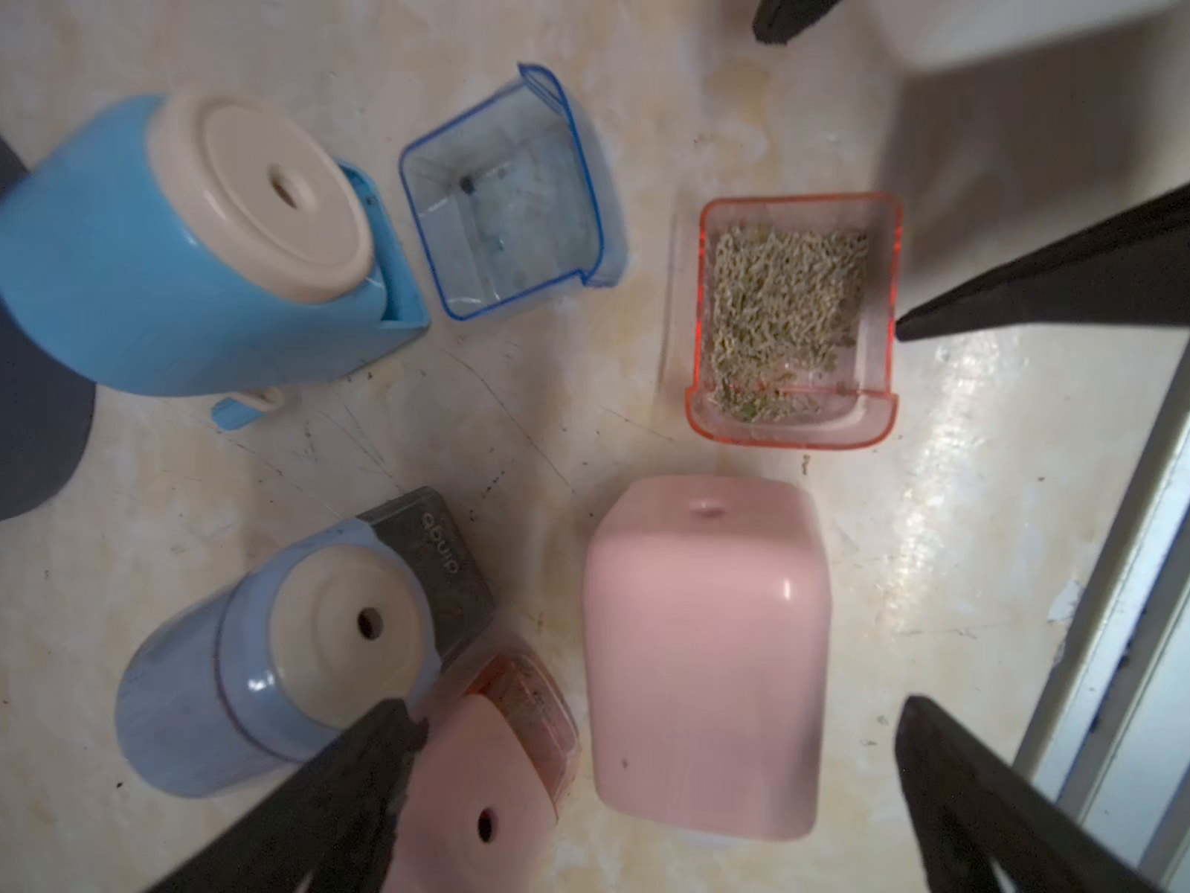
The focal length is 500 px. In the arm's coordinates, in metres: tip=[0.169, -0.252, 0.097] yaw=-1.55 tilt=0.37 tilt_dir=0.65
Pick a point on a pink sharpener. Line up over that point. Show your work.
Pink sharpener: pixel (709, 571)
Where the gripper would land: (663, 681)
Offset right in the image ≈ 0.009 m
Offset up in the image ≈ 0.023 m
Image right, in the arm's axes = (cos(yaw), sin(yaw)) = (cos(-1.55), sin(-1.55)) = (0.021, -1.000)
Image up, in the arm's axes = (-sin(yaw), cos(yaw)) = (1.000, 0.021)
Move = offset right × image right + offset up × image up = 0.009 × (0.021, -1.000) + 0.023 × (1.000, 0.021) = (0.023, -0.009) m
New position = tip + move = (0.169, -0.252) + (0.023, -0.009) = (0.192, -0.261) m
Length of the move = √(0.023² + (-0.009)²) = 0.025 m
Already lined up (within 0.02 m)? 0.025 ≥ 0.02, so no
